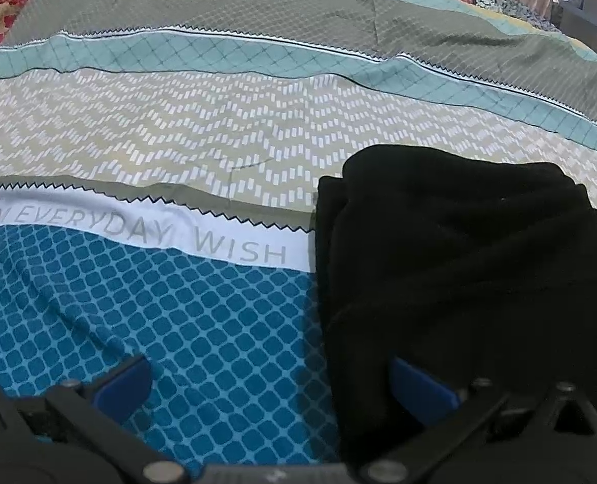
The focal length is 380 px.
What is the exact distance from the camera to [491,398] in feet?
0.275

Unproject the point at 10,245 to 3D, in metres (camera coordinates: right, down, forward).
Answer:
(-0.214, -0.002, 0.226)

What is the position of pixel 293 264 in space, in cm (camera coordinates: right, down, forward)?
(-0.3, 1.5, 26.3)

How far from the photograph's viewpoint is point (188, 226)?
265mm

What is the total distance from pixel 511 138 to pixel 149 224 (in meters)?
0.464

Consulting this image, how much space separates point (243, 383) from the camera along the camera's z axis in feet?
0.645

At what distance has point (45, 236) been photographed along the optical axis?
23.6cm

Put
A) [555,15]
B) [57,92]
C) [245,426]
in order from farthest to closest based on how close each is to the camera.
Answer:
[555,15]
[57,92]
[245,426]

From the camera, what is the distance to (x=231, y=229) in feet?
0.904

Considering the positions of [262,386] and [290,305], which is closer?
[262,386]

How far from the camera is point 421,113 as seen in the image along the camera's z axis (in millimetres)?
466

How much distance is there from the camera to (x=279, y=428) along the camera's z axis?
0.182m

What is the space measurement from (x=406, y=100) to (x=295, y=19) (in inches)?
8.88

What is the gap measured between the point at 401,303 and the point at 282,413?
87 mm

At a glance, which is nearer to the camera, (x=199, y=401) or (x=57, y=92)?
(x=199, y=401)

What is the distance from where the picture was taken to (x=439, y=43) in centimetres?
55.8

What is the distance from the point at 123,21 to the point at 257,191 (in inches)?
17.91

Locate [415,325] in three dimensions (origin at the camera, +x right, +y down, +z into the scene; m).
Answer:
(0.053, 0.037, 0.165)

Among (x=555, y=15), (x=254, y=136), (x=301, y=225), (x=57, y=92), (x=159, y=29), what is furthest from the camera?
(x=555, y=15)

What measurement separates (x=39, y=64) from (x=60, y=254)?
450 millimetres

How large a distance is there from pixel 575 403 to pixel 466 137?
424 mm

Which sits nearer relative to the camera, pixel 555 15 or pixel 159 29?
pixel 159 29

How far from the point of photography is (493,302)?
0.557ft
